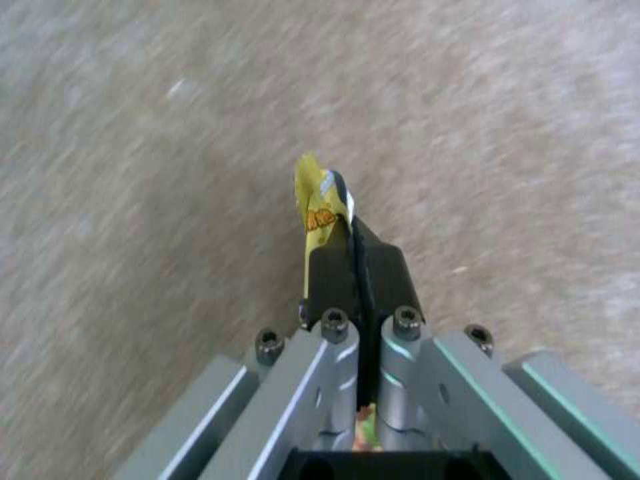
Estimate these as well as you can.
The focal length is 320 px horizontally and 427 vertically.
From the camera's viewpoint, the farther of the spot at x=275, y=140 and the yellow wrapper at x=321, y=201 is the spot at x=275, y=140.
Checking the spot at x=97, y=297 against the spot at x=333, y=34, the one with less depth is the spot at x=97, y=297.
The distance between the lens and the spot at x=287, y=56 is 17.7 cm.
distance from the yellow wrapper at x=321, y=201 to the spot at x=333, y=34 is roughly 8.6 cm
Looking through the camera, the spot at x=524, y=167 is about 18.7 cm away.
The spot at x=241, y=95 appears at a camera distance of 17.1 cm.
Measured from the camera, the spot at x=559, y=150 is 19.2 cm away.
